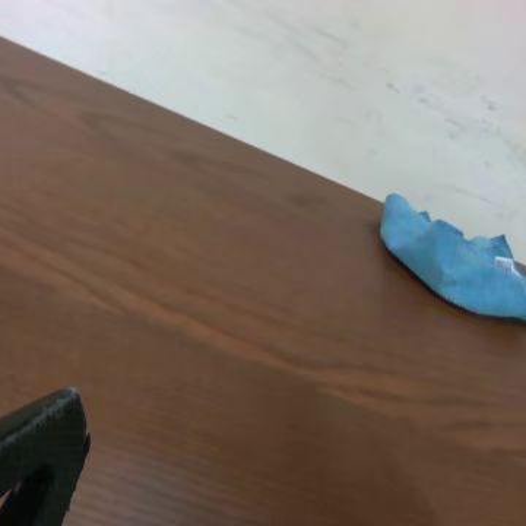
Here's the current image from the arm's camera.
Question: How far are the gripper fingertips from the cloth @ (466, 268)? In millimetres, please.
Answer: It measures 412 millimetres.

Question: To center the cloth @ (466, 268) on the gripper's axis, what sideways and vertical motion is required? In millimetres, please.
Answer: Go 153 millimetres right and 133 millimetres down.

